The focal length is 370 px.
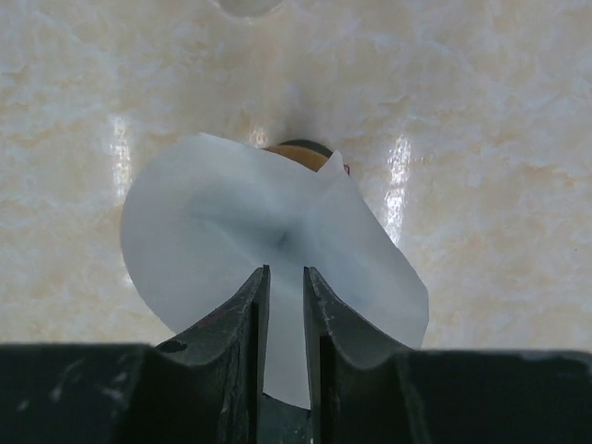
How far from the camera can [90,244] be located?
0.382 m

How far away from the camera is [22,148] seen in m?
0.359

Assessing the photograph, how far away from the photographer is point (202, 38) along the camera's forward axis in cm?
32.3

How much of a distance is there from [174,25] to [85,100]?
0.111 metres

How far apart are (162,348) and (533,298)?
1.317 feet

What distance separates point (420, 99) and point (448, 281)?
178 millimetres

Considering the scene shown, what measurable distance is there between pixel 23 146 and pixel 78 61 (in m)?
0.103

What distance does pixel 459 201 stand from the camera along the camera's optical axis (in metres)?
0.347

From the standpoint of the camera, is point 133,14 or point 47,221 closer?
point 133,14

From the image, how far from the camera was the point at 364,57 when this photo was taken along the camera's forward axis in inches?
12.57

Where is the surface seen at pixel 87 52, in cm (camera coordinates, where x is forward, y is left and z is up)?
(33.1, 18.9, 15.4)

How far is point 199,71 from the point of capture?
1.084 ft

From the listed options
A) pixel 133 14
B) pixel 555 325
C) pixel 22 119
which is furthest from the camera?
pixel 555 325

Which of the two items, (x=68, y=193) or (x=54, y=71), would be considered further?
(x=68, y=193)

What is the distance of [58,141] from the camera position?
1.163 feet

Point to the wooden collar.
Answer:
(296, 153)

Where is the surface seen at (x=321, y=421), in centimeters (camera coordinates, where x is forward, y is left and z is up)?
(8.3, -0.6, -4.6)

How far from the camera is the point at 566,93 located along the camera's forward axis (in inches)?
12.47

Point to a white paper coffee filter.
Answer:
[231, 222]
